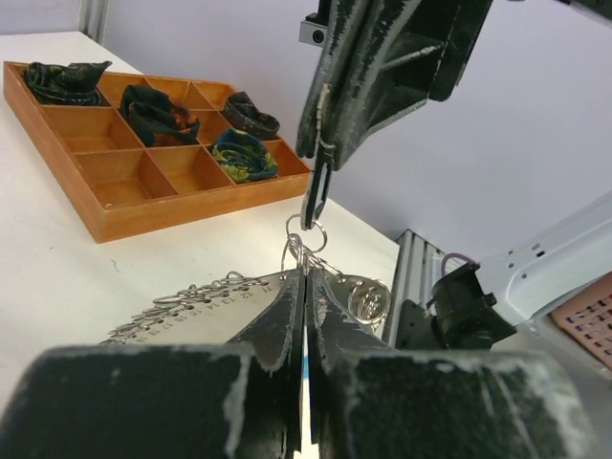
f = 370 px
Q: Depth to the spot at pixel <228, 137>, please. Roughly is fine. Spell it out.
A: Fifty-four centimetres.
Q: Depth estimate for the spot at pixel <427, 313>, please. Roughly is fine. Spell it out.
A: Fifty-five centimetres.
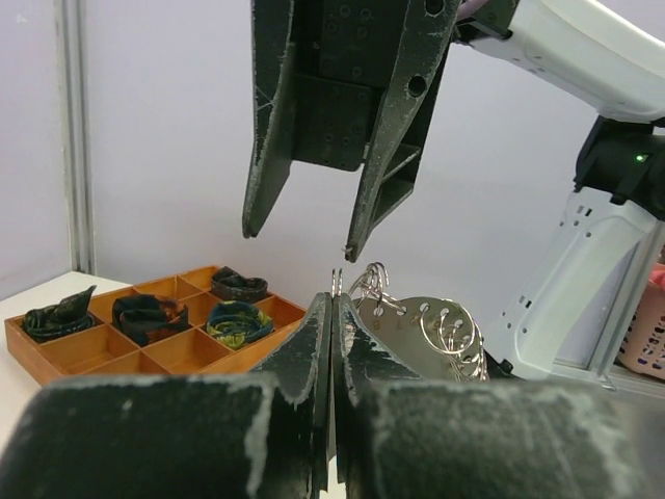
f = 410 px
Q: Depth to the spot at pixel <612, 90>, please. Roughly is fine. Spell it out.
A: Thirty-three centimetres.
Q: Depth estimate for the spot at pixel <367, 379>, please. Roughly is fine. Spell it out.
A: Seven centimetres.
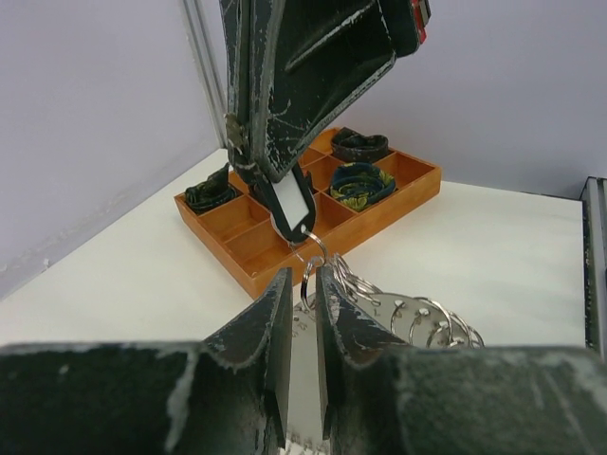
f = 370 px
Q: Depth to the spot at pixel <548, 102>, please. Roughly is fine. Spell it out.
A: Fifty-five centimetres.
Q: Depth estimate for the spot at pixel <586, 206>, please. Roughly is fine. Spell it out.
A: Fifty-five centimetres.
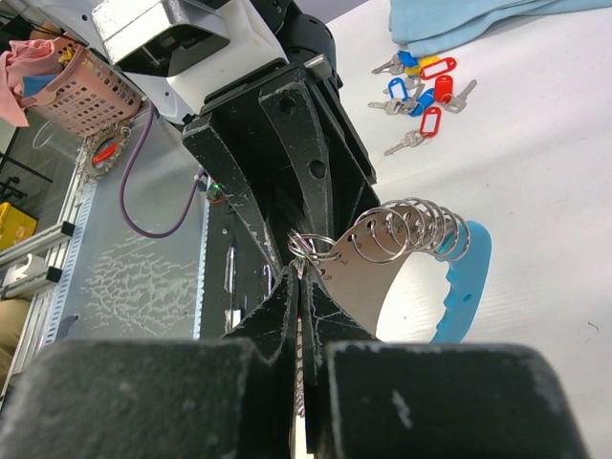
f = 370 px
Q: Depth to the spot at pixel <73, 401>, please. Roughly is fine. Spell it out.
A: Three centimetres.
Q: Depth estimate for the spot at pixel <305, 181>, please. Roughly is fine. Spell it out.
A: Eighteen centimetres.
